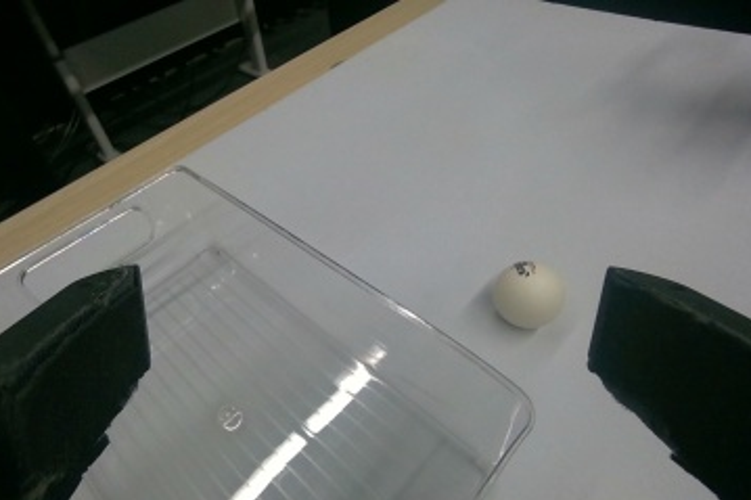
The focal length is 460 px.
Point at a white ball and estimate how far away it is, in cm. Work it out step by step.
Position in the image: (530, 287)
Edges: (505, 270), (554, 319)
Size in the image = √((554 - 505)² + (319 - 270)²) = 69 px
Real size ≈ 3.9 cm
Distance from the camera = focal length × real size / size in the image = 460 × 3.9 / 69 = 26.0 cm
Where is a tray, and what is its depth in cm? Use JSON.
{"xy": [310, 398], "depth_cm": 27.3}
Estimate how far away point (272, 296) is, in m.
0.329
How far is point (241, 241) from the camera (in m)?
0.370
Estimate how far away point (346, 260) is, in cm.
34.5
